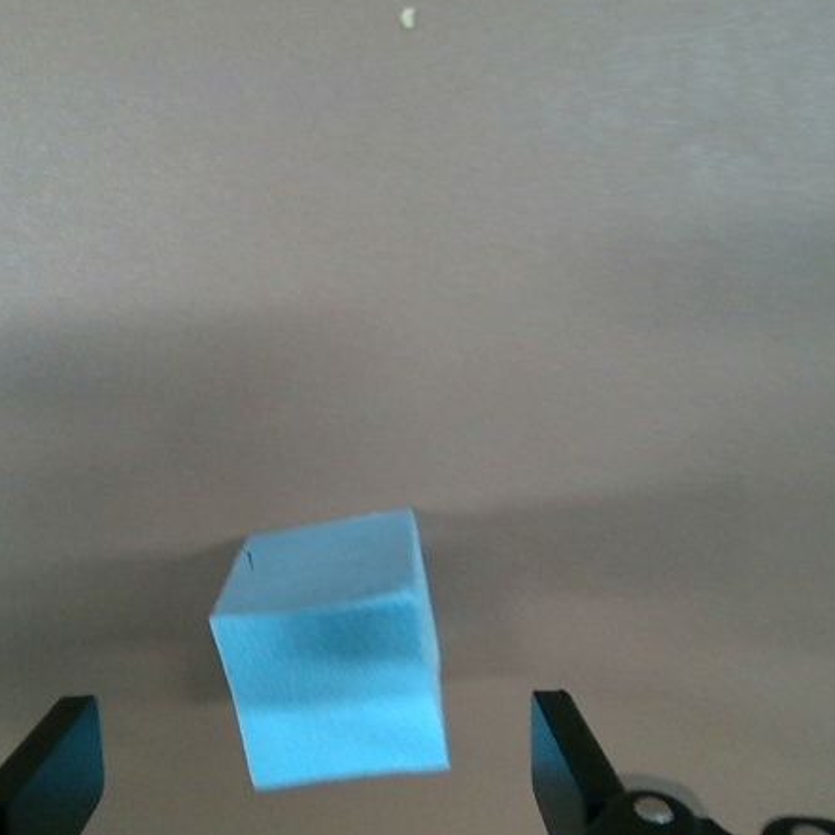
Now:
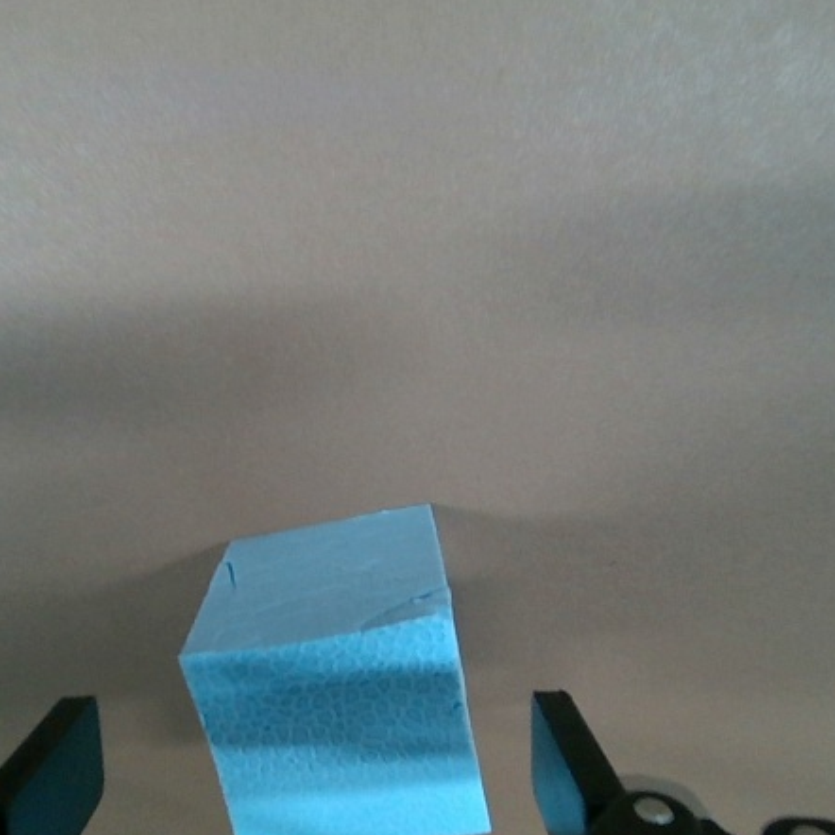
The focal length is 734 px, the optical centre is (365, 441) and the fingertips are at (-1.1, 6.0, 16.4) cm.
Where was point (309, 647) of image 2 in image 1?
[310, 614]
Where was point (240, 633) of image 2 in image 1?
[257, 603]
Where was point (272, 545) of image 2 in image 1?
[284, 538]
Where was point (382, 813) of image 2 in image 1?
[365, 749]
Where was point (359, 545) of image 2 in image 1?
[354, 539]
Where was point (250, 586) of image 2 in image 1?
[265, 568]
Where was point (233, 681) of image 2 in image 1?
[250, 638]
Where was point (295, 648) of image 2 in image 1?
[299, 615]
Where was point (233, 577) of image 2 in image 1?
[251, 561]
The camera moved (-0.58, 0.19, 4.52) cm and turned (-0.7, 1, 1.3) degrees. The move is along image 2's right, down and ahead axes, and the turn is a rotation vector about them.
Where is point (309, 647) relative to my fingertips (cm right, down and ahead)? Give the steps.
Same point in image 1: (310, 614)
Lens distortion: small
Without the rotation = (310, 614) rotated by (0.7, -1, -1.3) degrees = (301, 606)
Disparity in y = 606 - 647 = -41 px
Pixels from centre = 606 - 441 = 165 px
Depth = (focal length * move down - pixels from centre * move ahead) / disparity = (734 * 0.19 - 165 * 4.52) / (-41) = (139.46 - 745.8) / (-41) = -606.34 / (-41) = 14.8 cm
Right of the camera = (x - centre x) * depth / focal length = (309 - 365) * 14.8 / 734 = -1.1 cm
Down from the camera = (y - centre y) * depth / focal length = (647 - 441) * 14.8 / 734 = 4.2 cm
From the fingertips = (right, down, depth) - fingertips = (-1.1, 4.2, 14.8) - (-1.1, 6.0, 16.4) = (0.0, -1.8, -1.6) cm
If I closed now, would that point be between the fingertips? no
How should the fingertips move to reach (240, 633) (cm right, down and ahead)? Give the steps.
Same point in image 1: (257, 603)
Lens distortion: small
Without the rotation = (257, 603) rotated by (0.7, -1, -1.3) degrees = (248, 597)
Disparity in y = 597 - 633 = -36 px
Pixels from centre = 597 - 441 = 156 px
Depth = (focal length * move down - pixels from centre * move ahead) / disparity = (734 * 0.19 - 156 * 4.52) / (-36) = (139.46 - 705.12) / (-36) = -565.66 / (-36) = 15.7 cm
Right of the camera = (x - centre x) * depth / focal length = (240 - 365) * 15.7 / 734 = -2.7 cm
Down from the camera = (y - centre y) * depth / focal length = (633 - 441) * 15.7 / 734 = 4.1 cm
From the fingertips = (right, down, depth) - fingertips = (-2.7, 4.1, 15.7) - (-1.1, 6.0, 16.4) = (-1.6, -1.9, -0.7) cm
If I closed now, would that point be between the fingertips? no
